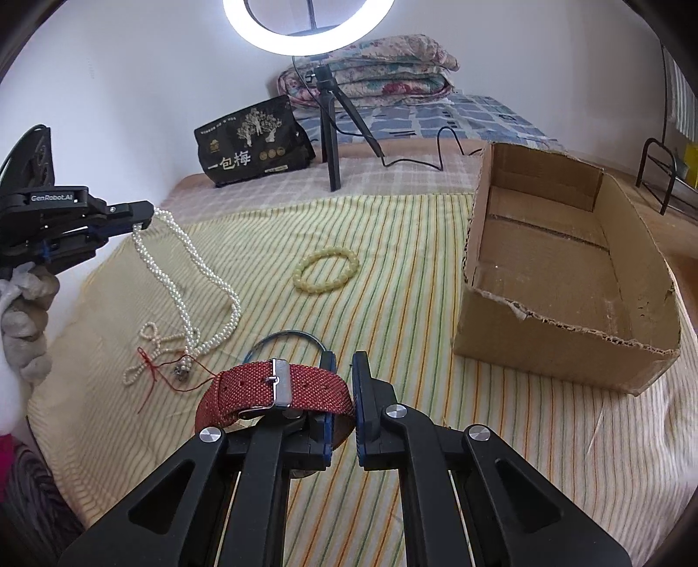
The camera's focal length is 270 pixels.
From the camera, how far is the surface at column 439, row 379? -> 0.155 metres
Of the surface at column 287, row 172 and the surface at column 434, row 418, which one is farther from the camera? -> the surface at column 287, row 172
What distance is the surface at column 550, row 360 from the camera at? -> 0.115 metres
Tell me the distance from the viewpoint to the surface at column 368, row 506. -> 0.111 metres
